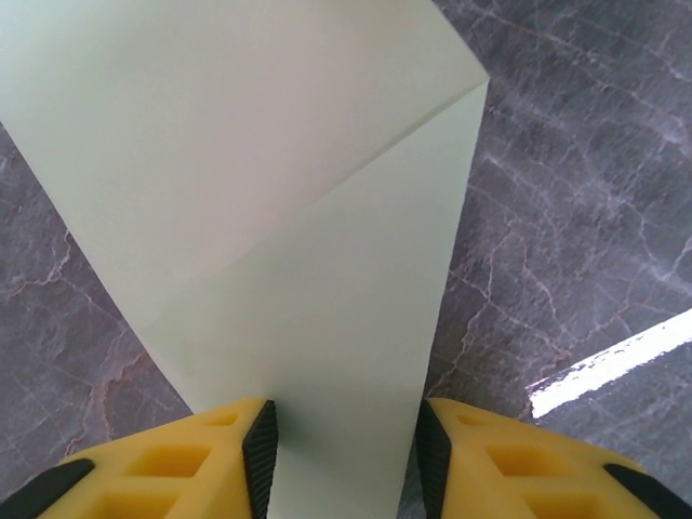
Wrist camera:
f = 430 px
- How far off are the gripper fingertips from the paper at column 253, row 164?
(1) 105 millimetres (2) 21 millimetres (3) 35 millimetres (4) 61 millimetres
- 4
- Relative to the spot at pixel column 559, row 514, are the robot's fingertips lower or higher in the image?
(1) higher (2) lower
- 1
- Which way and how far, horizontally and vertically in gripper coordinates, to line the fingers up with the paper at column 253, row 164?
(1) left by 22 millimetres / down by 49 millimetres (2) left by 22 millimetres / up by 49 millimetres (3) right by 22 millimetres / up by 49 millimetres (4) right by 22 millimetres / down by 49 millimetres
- 2
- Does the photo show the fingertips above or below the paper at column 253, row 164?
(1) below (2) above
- 1
